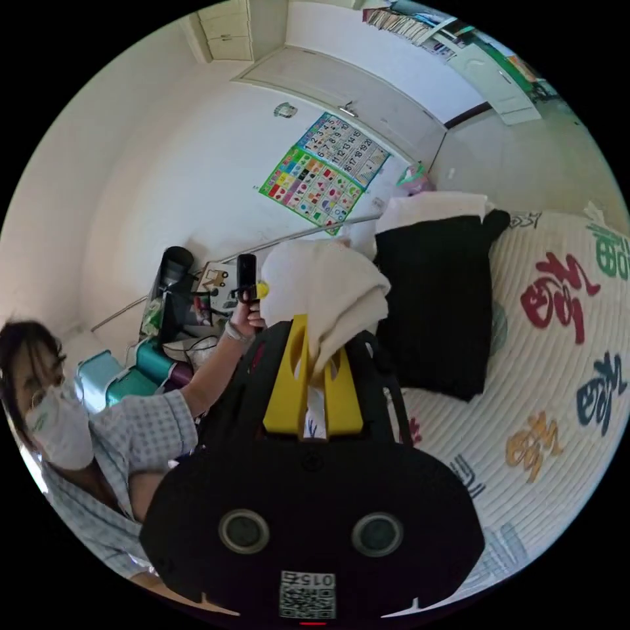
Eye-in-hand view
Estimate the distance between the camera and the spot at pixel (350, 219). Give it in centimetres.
approximately 146.5 cm
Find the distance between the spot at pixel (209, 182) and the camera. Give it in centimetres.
approximately 117.5 cm
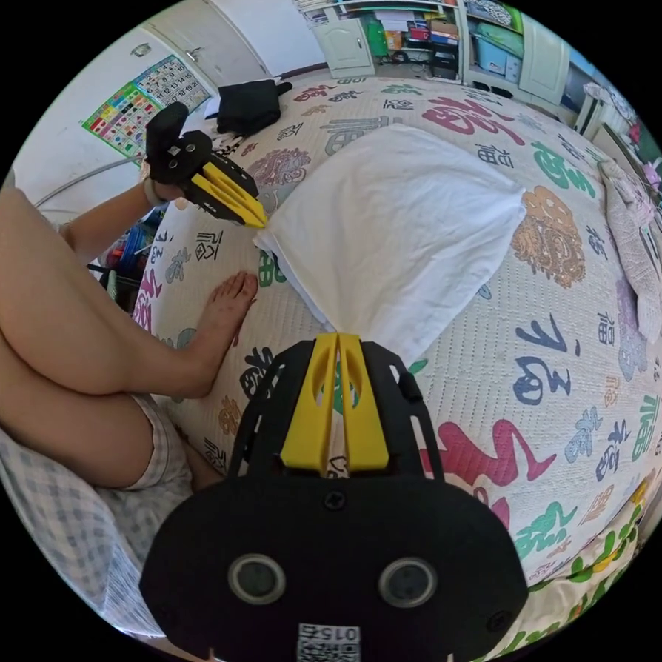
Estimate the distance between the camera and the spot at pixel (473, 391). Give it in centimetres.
approximately 20.7 cm
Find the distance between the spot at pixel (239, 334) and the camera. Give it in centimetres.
approximately 33.7 cm
